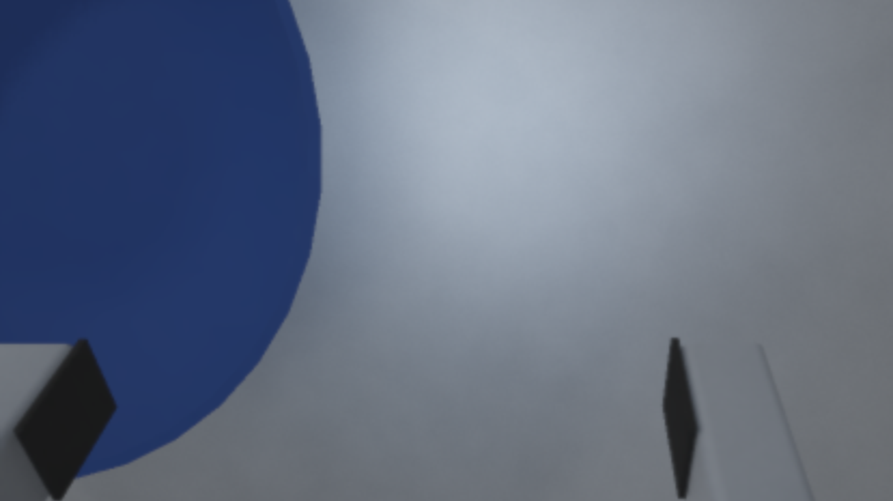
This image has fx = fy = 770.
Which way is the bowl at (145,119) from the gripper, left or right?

Hmm, left.

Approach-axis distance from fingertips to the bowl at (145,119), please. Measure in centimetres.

Close to 10.8 cm.

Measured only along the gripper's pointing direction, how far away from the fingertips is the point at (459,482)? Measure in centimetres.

Roughly 6.3 cm ahead of the tips.

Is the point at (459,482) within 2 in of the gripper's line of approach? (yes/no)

No

